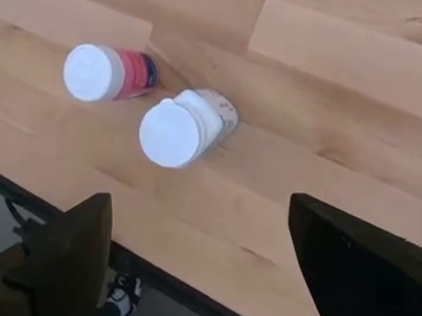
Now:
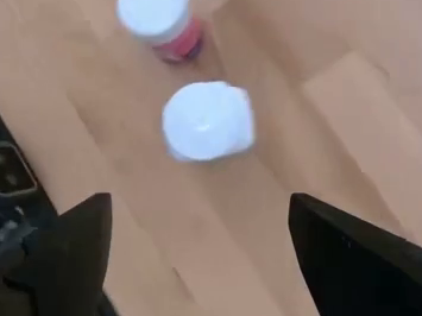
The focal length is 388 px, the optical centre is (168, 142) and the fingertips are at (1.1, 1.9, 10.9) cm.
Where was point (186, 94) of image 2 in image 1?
[147, 121]
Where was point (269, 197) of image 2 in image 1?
[280, 152]
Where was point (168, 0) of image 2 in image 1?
[99, 67]
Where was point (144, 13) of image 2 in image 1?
[89, 84]
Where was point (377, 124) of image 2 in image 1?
[325, 39]
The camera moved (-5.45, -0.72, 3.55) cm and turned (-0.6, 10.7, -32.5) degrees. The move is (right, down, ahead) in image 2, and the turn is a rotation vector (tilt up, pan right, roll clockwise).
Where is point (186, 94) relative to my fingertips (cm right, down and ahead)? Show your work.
Match in image 1: (147, 121)
Lens distortion: small
With the camera's turn undone = (147, 121) rotated by (0.6, -10.7, 32.5) degrees = (93, 88)
Disparity in x = 93 − 186 = -93 px
Pixels from centre = 93 − 168 = -75 px
Depth = (focal length × move right − pixels from centre × move ahead) ÷ disparity = (388 × (-5.45) − (-75) × 3.55) ÷ (-93) = (-2114.6 − (-266.25)) ÷ (-93) = -1848.35 ÷ (-93) = 19.9 cm
Right of the camera = (x − centre x) × depth ÷ focal length = (186 − 168) × 19.9 ÷ 388 = 0.9 cm
Down from the camera = (y − centre y) × depth ÷ focal length = (94 − 142) × 19.9 ÷ 388 = -2.5 cm
Offset = (right, down, depth) − fingertips = (0.9, -2.5, 19.9) − (1.1, 1.9, 10.9) = (-0.2, -4.4, 9.0) cm
Between the fingers? no
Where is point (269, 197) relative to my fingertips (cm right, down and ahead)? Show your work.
Match in image 1: (280, 152)
Lens distortion: small
With the camera's turn undone = (280, 152) rotated by (0.6, -10.7, 32.5) degrees = (188, 185)
Disparity in x = 188 − 269 = -81 px
Pixels from centre = 188 − 168 = 20 px
Depth = (focal length × move right − pixels from centre × move ahead) ÷ disparity = (388 × (-5.45) − 20 × 3.55) ÷ (-81) = (-2114.6 − 71) ÷ (-81) = -2185.6 ÷ (-81) = 27.0 cm
Right of the camera = (x − centre x) × depth ÷ focal length = (269 − 168) × 27.0 ÷ 388 = 7.0 cm
Down from the camera = (y − centre y) × depth ÷ focal length = (197 − 142) × 27.0 ÷ 388 = 3.8 cm
Offset = (right, down, depth) − fingertips = (7.0, 3.8, 27.0) − (1.1, 1.9, 10.9) = (5.9, 1.9, 16.1) cm
Between the fingers? no
